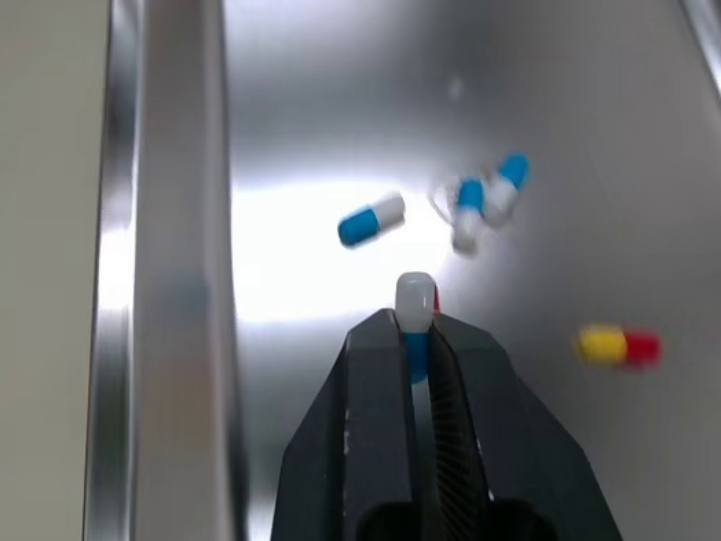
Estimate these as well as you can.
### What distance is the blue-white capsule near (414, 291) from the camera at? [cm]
10.9 centimetres.

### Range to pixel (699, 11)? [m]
0.180 metres.

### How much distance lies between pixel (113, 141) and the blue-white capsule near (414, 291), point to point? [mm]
119 millimetres.

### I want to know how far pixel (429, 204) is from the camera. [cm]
16.0 centimetres.

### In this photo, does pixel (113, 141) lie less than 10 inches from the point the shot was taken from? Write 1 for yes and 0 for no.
1

